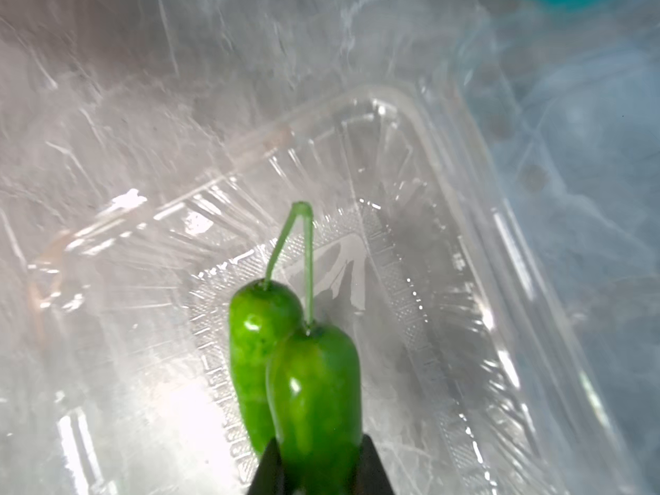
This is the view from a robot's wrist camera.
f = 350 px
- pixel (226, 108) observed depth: 166 mm.
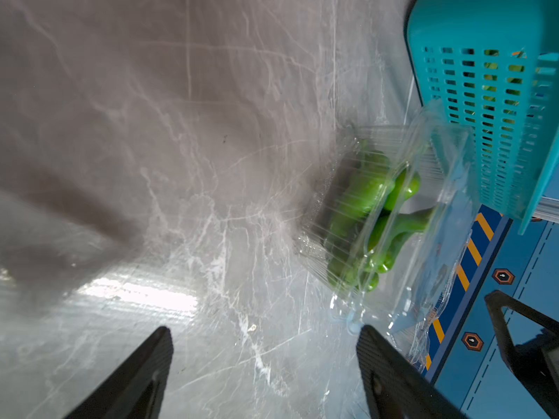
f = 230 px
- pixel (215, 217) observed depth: 128 mm.
